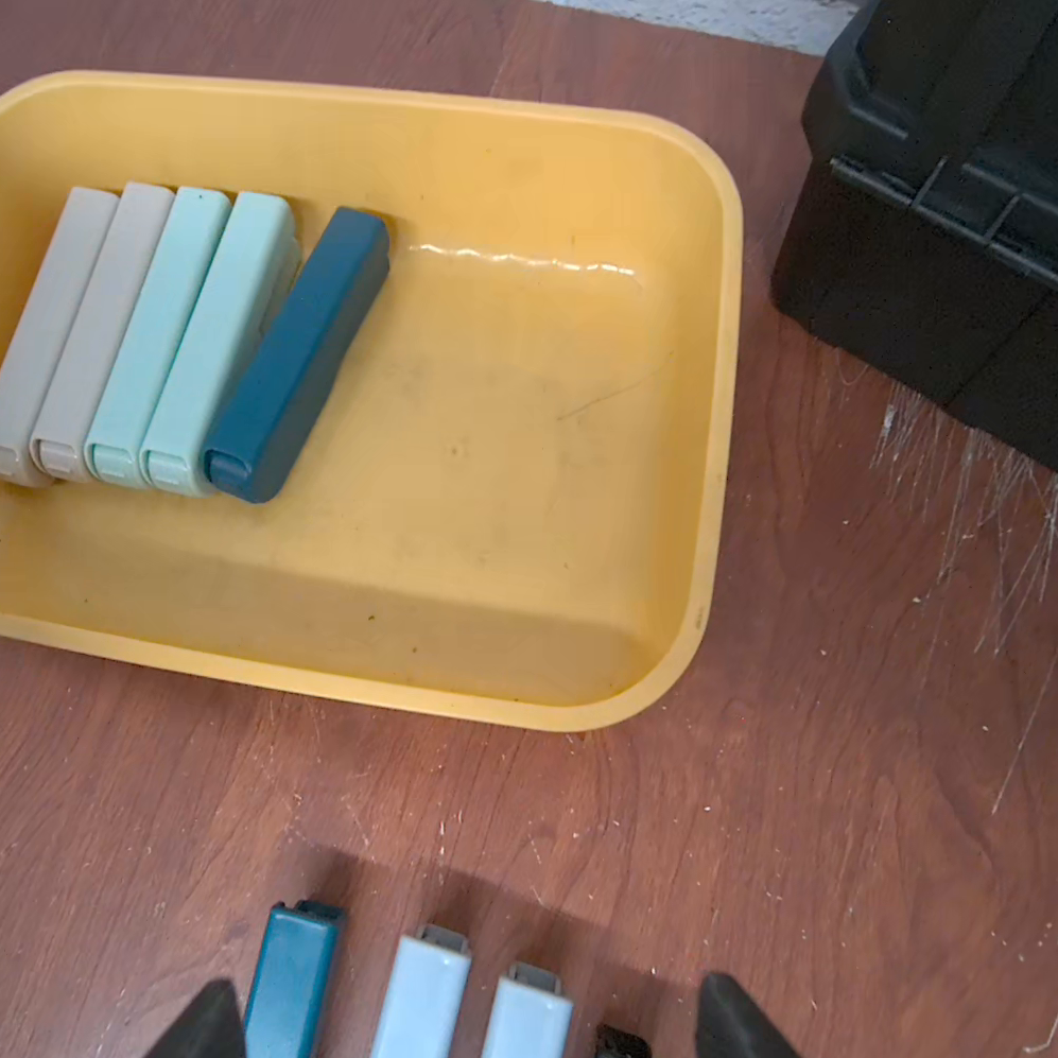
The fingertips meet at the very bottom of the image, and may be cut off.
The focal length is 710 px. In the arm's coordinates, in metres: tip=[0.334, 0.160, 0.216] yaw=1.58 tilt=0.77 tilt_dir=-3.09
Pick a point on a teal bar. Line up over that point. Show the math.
Teal bar: pixel (299, 947)
Going straight down, the gripper lands at: (506, 913)
Gap right in the image ≈ -0.075 m
Gap up in the image ≈ -0.009 m
Image right, in the arm's axes = (cos(yaw), sin(yaw)) = (cos(1.58), sin(1.58)) = (-0.009, 1.000)
Image up, in the arm's axes = (-sin(yaw), cos(yaw)) = (-1.000, -0.009)
Move = gap right × image right + gap up × image up = -0.075 × (-0.009, 1.000) + (-0.009) × (-1.000, -0.009) = (0.010, -0.075) m
Goal = tip + move = (0.334, 0.160) + (0.010, -0.075) = (0.344, 0.085) m
Distance to move = √(0.010² + (-0.075)²) = 0.076 m
Lined up before the move (within 0.02 m)? 0.076 ≥ 0.02, so no
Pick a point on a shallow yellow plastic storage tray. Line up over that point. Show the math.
Shallow yellow plastic storage tray: pixel (477, 561)
Going straight down, the gripper lands at: (506, 913)
Gap right in the image ≈ -0.013 m
Gap up in the image ≈ 0.141 m
Image right, in the arm's axes = (cos(yaw), sin(yaw)) = (cos(1.58), sin(1.58)) = (-0.009, 1.000)
Image up, in the arm's axes = (-sin(yaw), cos(yaw)) = (-1.000, -0.009)
Move = gap right × image right + gap up × image up = -0.013 × (-0.009, 1.000) + 0.141 × (-1.000, -0.009) = (-0.141, -0.014) m
Goal = tip + move = (0.334, 0.160) + (-0.141, -0.014) = (0.193, 0.146) m
Distance to move = √((-0.141)² + (-0.014)²) = 0.142 m
Lined up before the move (within 0.02 m)? 0.142 ≥ 0.02, so no
